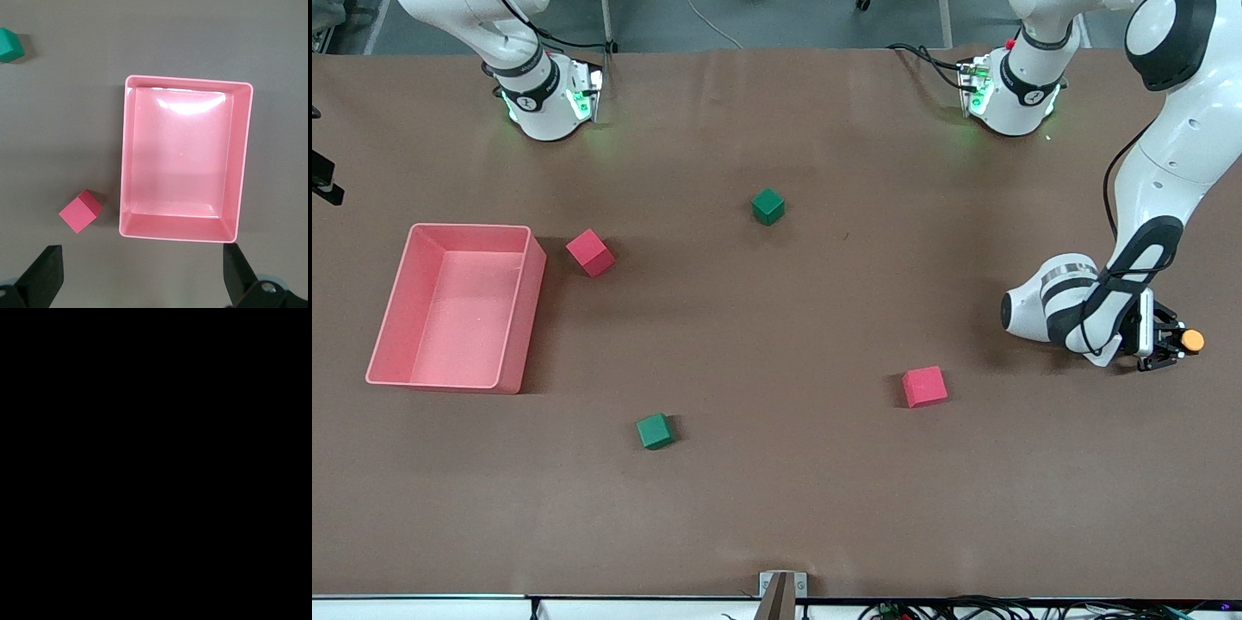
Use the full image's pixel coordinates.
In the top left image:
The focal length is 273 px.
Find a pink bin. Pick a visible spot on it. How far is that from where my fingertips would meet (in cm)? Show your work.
Where the fingertips would meet: at (143, 248), depth: about 16.4 cm
Pink bin: at (242, 154), depth: about 54.0 cm
Forward = object depth - fingertip depth = 54.0 - 16.4 = 37.6 cm
Right of the fingertips: about 17.1 cm
Down from the fingertips: about -5.0 cm
Straight-line distance = sqrt(forward^2 + right^2 + down^2) = sqrt(37.6^2 + 17.1^2 + (-5.0)^2) = 41.6 cm
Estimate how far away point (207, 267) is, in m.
0.666
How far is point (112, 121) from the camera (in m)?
0.616
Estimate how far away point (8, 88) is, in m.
0.607
